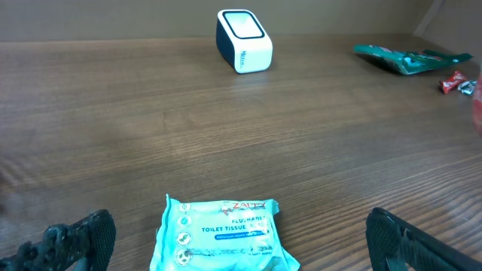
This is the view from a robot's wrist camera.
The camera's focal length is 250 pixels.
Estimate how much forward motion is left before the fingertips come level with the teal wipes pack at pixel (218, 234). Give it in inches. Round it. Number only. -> 3
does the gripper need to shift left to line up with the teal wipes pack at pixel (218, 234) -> yes
